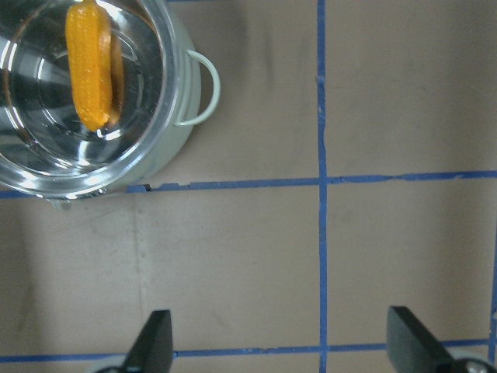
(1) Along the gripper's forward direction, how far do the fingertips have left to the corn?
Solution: 0.228 m in the pointing direction.
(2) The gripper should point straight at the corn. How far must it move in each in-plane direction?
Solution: Slide 0.178 m to the left and 0.163 m up.
